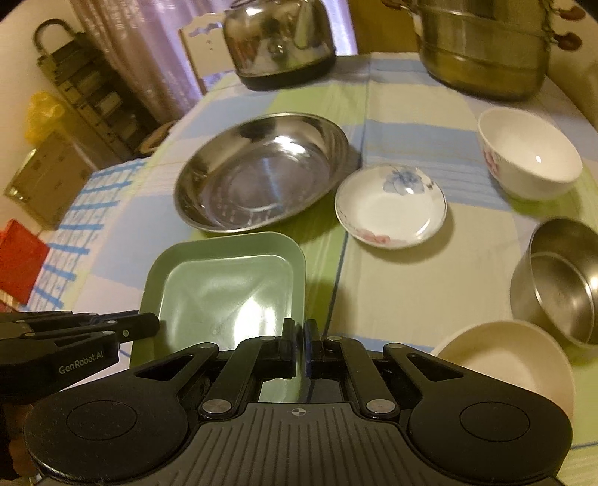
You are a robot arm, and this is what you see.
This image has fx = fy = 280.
Operator: From this vantage point, how far off is point (105, 416)?
[A] 4 centimetres [B] 8 centimetres
Robot: [A]
Operator: From this vantage point, how far off is point (314, 225)?
[A] 18 centimetres [B] 28 centimetres
Robot: [B]
Operator: From this vantage point, how far off is point (427, 263)?
[A] 22 centimetres [B] 96 centimetres [C] 46 centimetres [D] 11 centimetres
Robot: [A]
